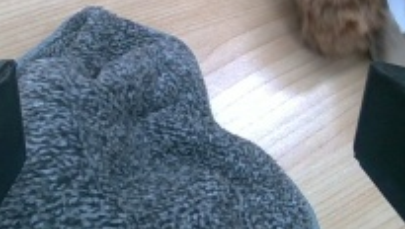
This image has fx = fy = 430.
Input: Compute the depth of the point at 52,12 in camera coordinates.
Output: around 20.7 centimeters
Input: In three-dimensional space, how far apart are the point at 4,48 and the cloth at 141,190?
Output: around 11.1 centimeters
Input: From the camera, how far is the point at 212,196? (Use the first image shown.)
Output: around 13.7 centimeters
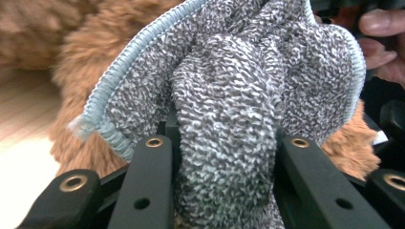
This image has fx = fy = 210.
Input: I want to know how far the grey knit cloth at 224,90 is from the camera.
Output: around 8.2 centimeters
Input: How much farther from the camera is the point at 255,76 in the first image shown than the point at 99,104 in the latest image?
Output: 12.6 centimeters
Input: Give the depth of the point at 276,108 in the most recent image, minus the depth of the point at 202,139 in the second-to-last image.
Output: -8.5 centimeters
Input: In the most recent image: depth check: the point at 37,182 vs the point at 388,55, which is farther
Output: the point at 388,55
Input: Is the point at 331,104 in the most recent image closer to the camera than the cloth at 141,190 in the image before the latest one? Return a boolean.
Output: true
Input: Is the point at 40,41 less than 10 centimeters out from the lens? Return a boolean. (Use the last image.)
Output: false
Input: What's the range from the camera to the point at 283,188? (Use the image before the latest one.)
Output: around 17.7 centimeters
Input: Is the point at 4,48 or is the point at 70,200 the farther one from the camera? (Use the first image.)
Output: the point at 4,48
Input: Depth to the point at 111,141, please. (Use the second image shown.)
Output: around 9.9 centimeters
